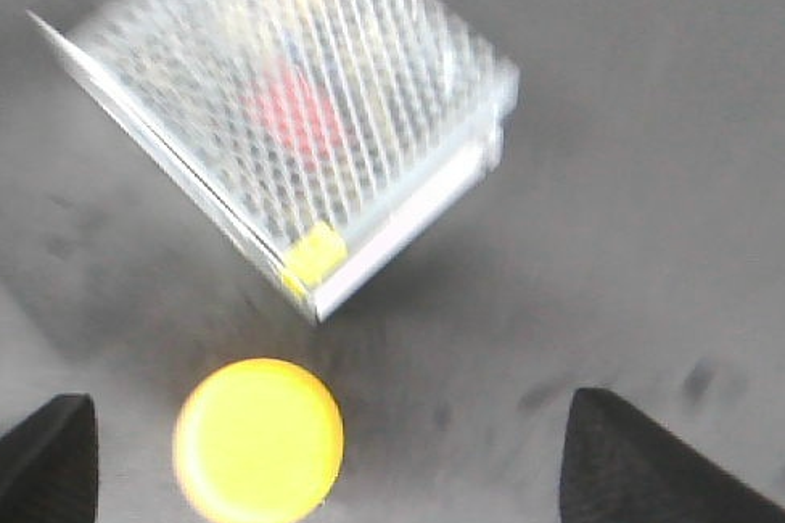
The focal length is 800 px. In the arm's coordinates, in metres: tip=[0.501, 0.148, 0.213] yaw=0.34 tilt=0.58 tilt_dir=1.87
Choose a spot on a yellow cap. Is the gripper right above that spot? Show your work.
Yellow cap: pixel (258, 433)
Spot straight below the gripper: (320, 440)
Offset right in the image ≈ -0.015 m
Offset up in the image ≈ 0.002 m
Image right, in the arm's axes = (cos(yaw), sin(yaw)) = (cos(0.34), sin(0.34)) = (0.943, 0.333)
Image up, in the arm's axes = (-sin(yaw), cos(yaw)) = (-0.333, 0.943)
Move = offset right * image right + offset up * image up = -0.015 * (0.943, 0.333) + 0.002 * (-0.333, 0.943) = (-0.015, -0.003) m
New position = tip + move = (0.501, 0.148) + (-0.015, -0.003) = (0.486, 0.145) m
Length of the move = sqrt((-0.015)^2 + (-0.003)^2) = 0.015 m
Lined up (within 0.02 m)? 0.015 < 0.02, so yes
